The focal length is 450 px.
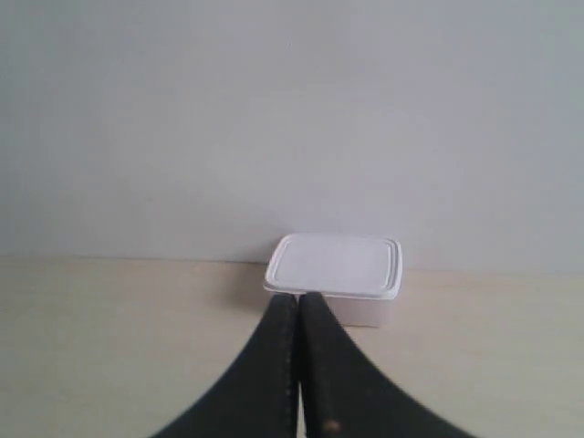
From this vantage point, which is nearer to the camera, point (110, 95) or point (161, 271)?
point (110, 95)

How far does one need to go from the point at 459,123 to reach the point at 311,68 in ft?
0.63

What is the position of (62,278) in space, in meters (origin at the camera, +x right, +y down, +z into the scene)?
(-0.396, 0.134, 0.787)

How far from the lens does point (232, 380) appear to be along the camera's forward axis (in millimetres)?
77

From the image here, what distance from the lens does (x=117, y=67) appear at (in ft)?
1.95

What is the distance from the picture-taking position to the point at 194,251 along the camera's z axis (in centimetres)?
76.6

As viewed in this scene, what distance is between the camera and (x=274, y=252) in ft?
2.40

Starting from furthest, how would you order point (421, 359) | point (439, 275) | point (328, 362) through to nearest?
point (439, 275) → point (421, 359) → point (328, 362)

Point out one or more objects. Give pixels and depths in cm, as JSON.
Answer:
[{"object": "container", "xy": [336, 273], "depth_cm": 62.3}]

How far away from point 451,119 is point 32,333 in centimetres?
66.6

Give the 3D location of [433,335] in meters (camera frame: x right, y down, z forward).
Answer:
(0.186, 0.174, 0.588)

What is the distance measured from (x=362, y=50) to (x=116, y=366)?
51.2 centimetres

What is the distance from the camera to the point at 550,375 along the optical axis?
51.9 cm

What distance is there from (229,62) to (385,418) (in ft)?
1.78

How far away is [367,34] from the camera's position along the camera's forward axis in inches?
20.01

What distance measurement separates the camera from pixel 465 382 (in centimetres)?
52.4

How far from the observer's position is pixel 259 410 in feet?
0.22

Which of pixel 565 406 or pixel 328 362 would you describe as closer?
pixel 328 362
